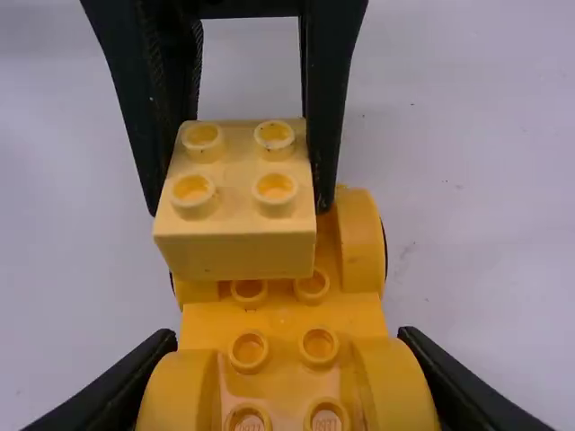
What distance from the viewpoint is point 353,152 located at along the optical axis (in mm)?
161

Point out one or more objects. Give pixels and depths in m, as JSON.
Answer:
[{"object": "pale block", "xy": [235, 210], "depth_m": 0.073}]

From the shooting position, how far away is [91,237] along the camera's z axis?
0.440ft

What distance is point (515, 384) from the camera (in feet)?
0.320

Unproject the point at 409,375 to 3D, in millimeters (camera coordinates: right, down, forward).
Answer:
(24, 30, 68)

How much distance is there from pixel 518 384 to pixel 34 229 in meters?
0.174

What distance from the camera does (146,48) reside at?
71mm

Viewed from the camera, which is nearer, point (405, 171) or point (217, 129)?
point (217, 129)

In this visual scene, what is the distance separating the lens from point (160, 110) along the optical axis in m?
0.078

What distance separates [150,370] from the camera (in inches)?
2.91

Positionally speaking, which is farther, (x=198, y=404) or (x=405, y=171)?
(x=405, y=171)

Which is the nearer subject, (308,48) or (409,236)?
(308,48)

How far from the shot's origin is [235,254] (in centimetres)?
7.5

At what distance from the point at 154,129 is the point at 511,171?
0.481ft

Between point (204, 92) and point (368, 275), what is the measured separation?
150mm

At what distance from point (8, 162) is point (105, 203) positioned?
62mm

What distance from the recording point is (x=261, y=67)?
212 mm

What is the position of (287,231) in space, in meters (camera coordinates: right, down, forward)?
(0.000, 0.002, 0.071)
